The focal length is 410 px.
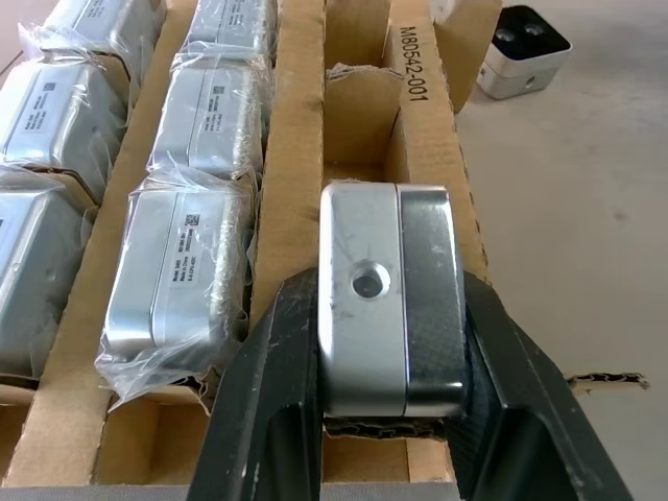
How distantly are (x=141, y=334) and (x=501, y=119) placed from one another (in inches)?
7.33

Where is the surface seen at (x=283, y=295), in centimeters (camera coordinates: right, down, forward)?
(-1.0, 0.9, 8.2)

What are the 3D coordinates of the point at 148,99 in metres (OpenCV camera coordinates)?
(-0.062, -0.051, 0.137)

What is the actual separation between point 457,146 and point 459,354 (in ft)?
0.272

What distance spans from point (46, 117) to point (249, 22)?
70 mm

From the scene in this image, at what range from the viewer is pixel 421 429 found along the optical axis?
76 millimetres

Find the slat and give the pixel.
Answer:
(422,126)

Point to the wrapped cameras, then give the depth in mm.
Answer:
(189, 266), 89 mm

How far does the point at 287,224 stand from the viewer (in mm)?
111

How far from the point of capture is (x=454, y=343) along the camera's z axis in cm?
6.8

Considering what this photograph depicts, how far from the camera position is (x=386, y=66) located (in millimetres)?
168

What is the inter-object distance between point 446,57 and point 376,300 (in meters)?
0.144

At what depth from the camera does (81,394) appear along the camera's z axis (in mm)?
88

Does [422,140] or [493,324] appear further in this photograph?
[422,140]

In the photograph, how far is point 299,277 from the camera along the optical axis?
0.312 ft

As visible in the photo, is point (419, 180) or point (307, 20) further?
point (307, 20)

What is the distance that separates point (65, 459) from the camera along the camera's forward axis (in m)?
0.081

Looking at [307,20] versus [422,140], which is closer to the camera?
[422,140]

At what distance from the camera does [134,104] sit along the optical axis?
13.6 cm
